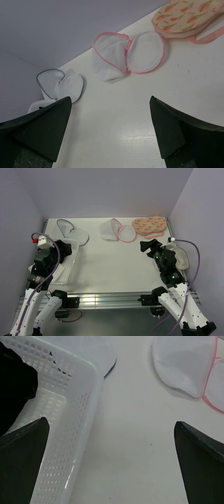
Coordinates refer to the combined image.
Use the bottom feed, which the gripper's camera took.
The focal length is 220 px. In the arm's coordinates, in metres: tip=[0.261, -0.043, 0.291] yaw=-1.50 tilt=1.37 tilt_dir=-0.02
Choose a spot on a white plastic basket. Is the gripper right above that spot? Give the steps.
White plastic basket: at (72, 431)
Going straight down, the gripper lands at: (54, 471)
Error right in the picture ~ 0.016 m
Error up in the picture ~ 0.057 m
Picture right, in the arm's axes = (cos(yaw), sin(yaw)) = (cos(-1.50), sin(-1.50)) = (0.071, -0.997)
Picture up, in the arm's axes = (-sin(yaw), cos(yaw)) = (0.997, 0.071)
Move = error right * picture right + error up * picture up = 0.016 * (0.071, -0.997) + 0.057 * (0.997, 0.071) = (0.058, -0.012) m
New position = tip + move = (0.261, -0.043) + (0.058, -0.012) = (0.319, -0.055) m
Length of the move = sqrt(0.058**2 + (-0.012)**2) = 0.059 m
Lined up (within 0.02 m)? 0.059 >= 0.02, so no
